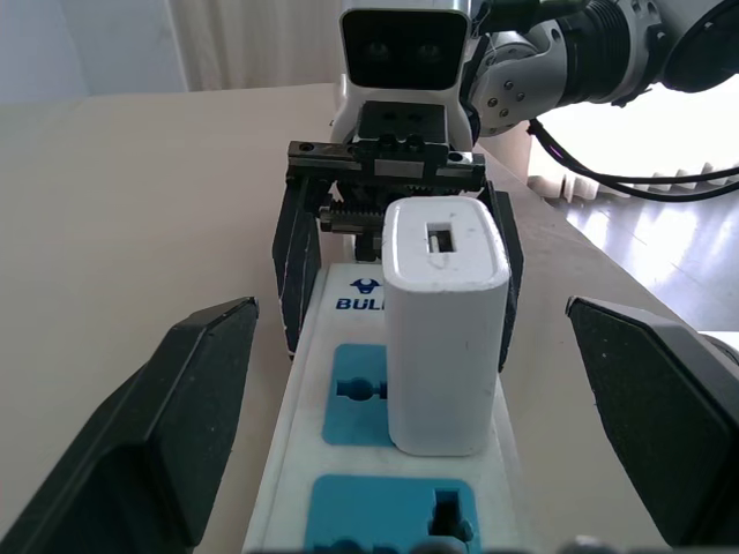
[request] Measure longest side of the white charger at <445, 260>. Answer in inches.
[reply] Approximately 2.3 inches.
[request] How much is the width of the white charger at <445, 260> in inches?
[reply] Around 0.9 inches, I'd say.
